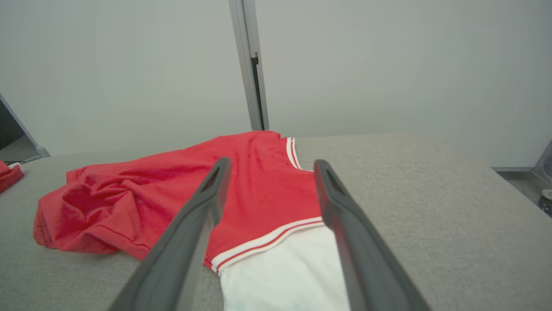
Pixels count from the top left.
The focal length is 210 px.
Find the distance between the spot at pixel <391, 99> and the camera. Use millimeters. Roughly 642 millimeters from the viewpoint.
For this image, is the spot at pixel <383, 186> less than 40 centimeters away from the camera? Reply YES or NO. YES
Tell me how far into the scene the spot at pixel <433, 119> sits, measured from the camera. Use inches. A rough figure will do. It's 26 inches away.
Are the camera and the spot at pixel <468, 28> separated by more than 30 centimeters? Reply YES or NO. YES
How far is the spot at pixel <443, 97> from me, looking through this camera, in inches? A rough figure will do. The camera is 24 inches from the spot at pixel <443, 97>.
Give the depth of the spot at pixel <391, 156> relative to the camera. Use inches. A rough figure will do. Around 14 inches.
